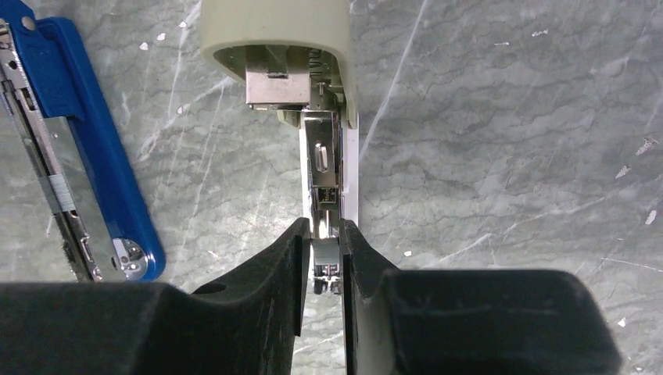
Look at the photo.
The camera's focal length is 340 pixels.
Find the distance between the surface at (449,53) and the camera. 16.3 centimetres.
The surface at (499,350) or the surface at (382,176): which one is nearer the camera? The surface at (499,350).
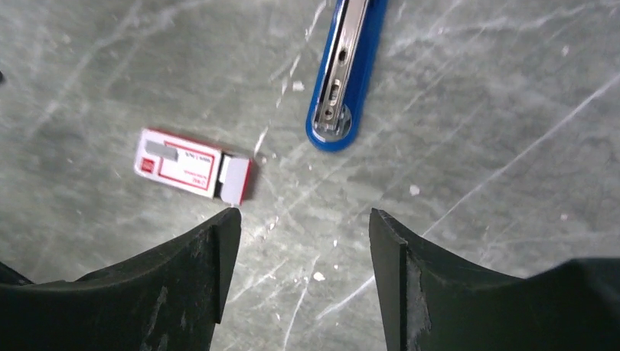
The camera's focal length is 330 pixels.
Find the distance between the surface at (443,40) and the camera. 22.5 centimetres.
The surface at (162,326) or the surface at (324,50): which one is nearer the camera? The surface at (162,326).
